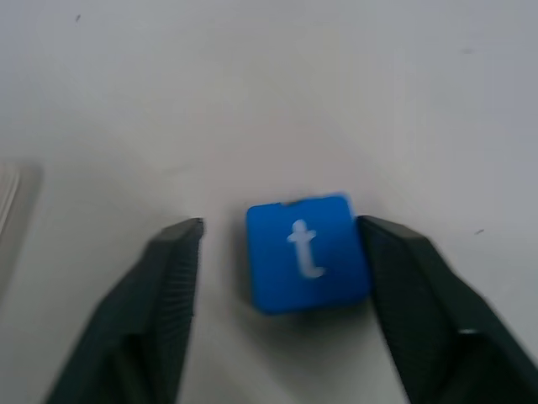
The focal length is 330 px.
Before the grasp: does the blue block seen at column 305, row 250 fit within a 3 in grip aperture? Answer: Yes.
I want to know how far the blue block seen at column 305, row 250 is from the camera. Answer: Approx. 3.8 in.
